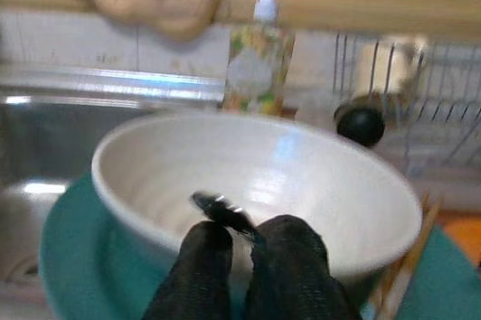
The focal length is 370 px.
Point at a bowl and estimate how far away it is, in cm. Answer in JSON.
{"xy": [276, 166], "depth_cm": 24.9}
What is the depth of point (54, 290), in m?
0.158
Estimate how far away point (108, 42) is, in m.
0.572
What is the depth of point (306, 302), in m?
0.063
